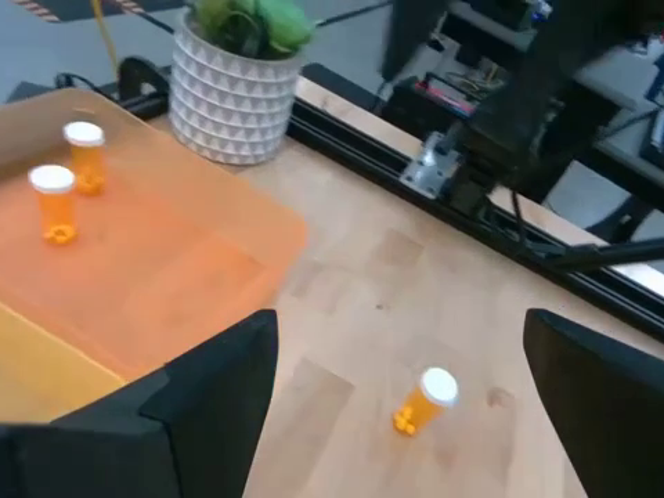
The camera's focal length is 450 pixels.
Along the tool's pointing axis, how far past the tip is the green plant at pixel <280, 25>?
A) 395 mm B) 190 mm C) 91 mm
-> A
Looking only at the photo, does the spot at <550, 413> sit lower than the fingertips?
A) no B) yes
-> B
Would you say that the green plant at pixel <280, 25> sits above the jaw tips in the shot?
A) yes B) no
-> A
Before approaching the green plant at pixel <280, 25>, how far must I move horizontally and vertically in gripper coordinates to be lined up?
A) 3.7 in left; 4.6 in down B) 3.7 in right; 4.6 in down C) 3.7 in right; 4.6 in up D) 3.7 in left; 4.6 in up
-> D
